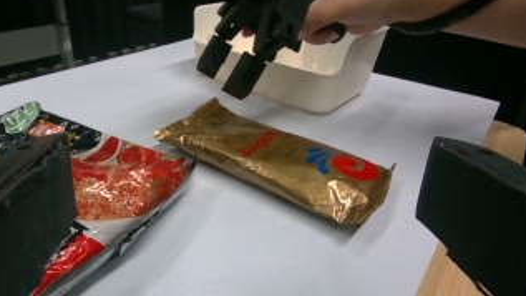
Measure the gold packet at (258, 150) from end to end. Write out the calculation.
True size ~ 19.0 cm
Opposite edges: (183, 118), (381, 204)
Size in the image = sqrt((381 - 183)**2 + (204 - 118)**2) = 216 px
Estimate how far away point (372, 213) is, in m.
0.255
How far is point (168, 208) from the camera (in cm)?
27.5
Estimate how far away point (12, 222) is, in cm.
6.6
